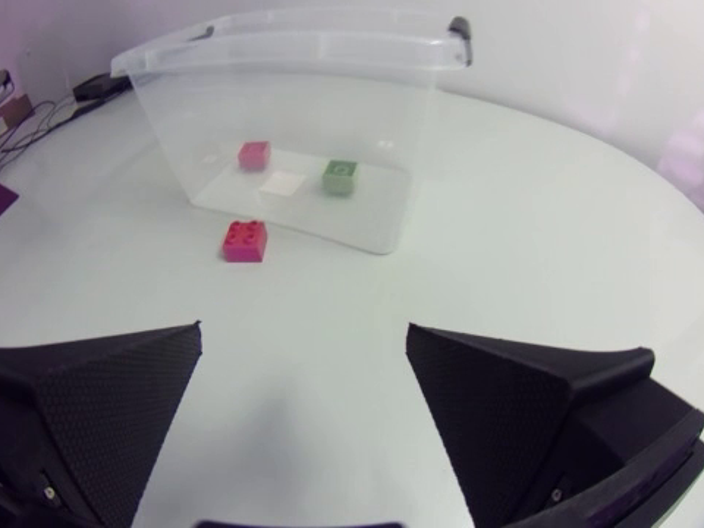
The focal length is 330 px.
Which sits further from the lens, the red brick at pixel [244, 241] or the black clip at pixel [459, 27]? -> The red brick.
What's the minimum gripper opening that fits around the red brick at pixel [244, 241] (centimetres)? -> 3.7 cm.
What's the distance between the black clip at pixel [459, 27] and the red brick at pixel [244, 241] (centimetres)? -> 23.5 cm.
